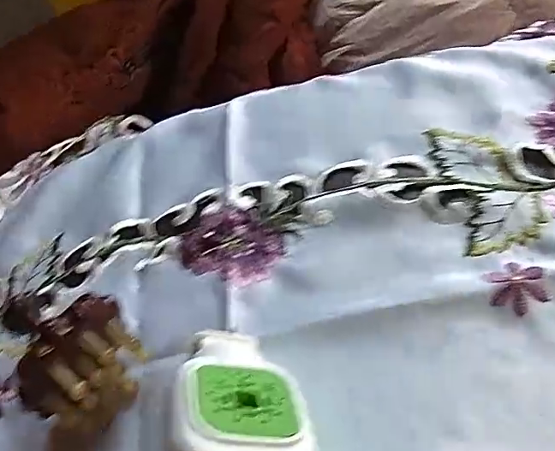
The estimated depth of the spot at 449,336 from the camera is 20.1 centimeters.
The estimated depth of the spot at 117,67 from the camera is 56.1 centimeters.
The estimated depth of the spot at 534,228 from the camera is 22.5 centimeters.
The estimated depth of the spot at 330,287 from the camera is 23.5 centimeters.
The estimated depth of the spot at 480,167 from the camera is 26.0 centimeters.
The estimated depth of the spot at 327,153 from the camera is 30.1 centimeters.
